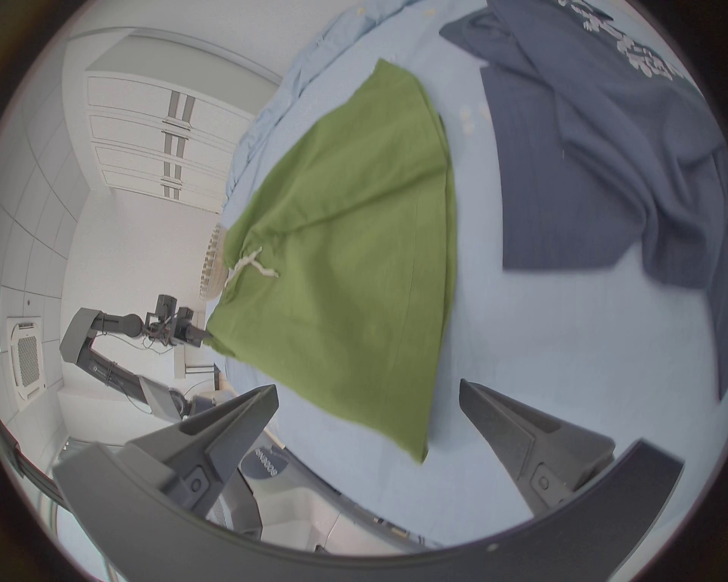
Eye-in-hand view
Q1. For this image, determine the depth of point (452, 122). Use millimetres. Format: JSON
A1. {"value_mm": 120}

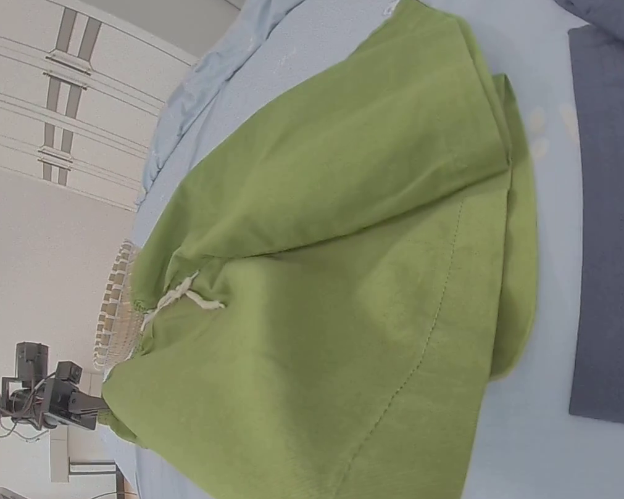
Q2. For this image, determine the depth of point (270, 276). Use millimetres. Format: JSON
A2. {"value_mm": 177}

